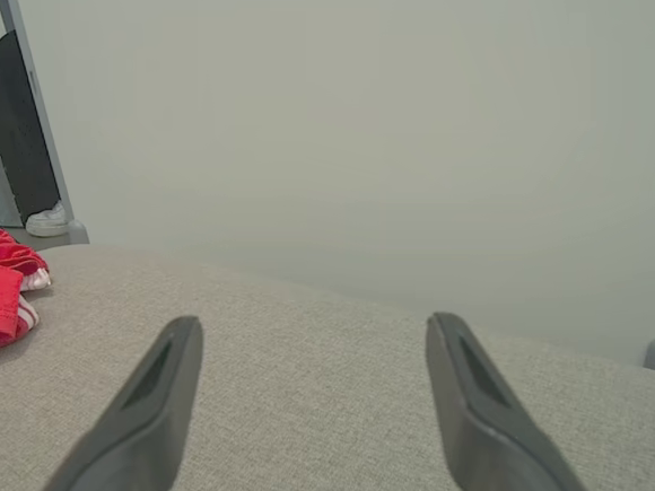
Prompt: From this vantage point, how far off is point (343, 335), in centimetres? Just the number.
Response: 39.3

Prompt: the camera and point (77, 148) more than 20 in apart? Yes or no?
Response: Yes.

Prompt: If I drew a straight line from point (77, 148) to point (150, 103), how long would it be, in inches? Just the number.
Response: 8.0

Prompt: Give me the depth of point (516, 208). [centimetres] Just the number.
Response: 63.0

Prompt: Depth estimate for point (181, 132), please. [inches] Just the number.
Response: 32.2

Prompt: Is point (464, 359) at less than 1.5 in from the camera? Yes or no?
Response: No.

